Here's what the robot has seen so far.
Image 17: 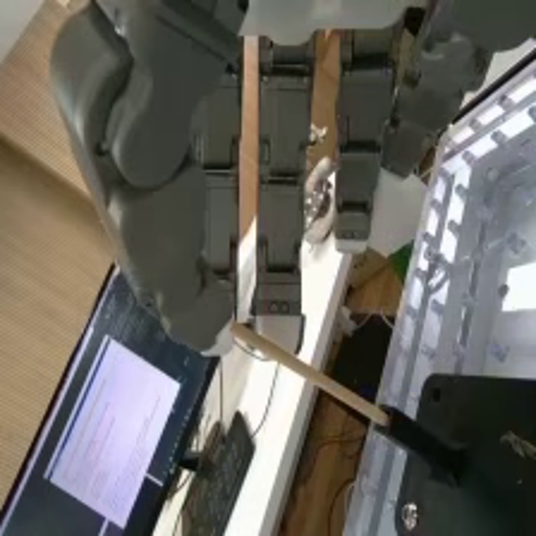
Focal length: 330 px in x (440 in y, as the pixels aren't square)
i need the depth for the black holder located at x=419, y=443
0.154 meters

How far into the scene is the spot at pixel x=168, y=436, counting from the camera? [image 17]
0.797 meters

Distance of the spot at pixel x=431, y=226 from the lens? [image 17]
0.271 meters

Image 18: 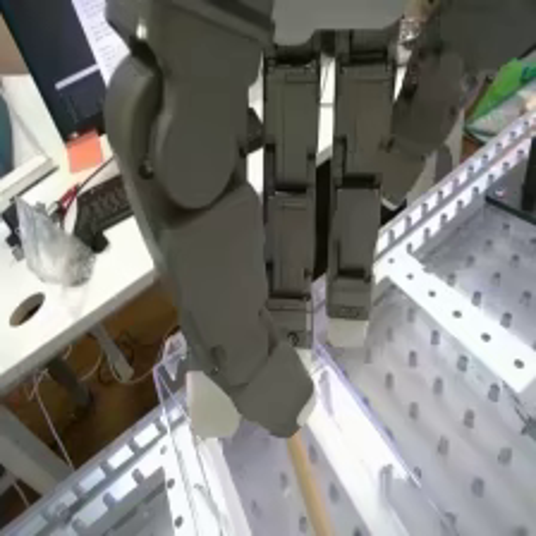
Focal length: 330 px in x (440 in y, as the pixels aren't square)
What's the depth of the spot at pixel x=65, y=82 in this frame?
0.742 meters

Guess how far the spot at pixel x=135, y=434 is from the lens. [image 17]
0.789 meters

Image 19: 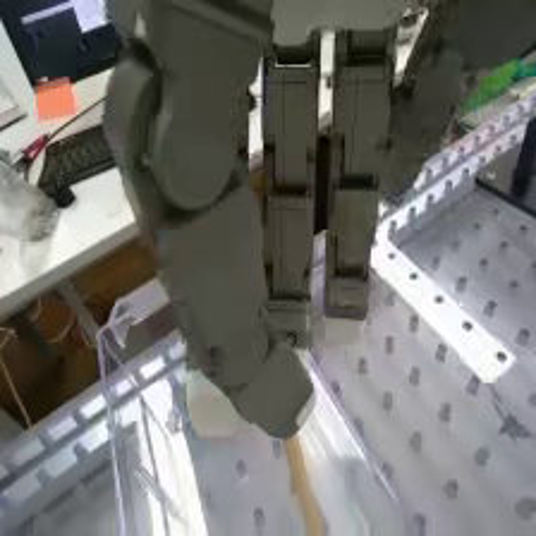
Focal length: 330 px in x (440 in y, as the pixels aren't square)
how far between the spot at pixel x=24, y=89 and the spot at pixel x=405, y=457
1.291 meters

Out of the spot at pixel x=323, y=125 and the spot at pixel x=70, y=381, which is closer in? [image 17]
the spot at pixel x=70, y=381

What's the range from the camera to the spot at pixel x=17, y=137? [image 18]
1.543 meters

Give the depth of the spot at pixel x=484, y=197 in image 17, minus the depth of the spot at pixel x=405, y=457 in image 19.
0.034 meters

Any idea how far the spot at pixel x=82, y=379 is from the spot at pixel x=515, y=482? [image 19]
1.377 meters

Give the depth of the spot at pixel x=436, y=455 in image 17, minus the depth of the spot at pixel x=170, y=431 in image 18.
-0.064 meters

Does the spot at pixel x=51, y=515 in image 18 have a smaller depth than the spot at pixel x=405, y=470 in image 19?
no

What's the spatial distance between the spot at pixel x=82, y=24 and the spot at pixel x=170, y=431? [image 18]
0.784 meters

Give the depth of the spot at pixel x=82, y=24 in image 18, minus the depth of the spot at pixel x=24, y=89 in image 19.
-0.301 meters

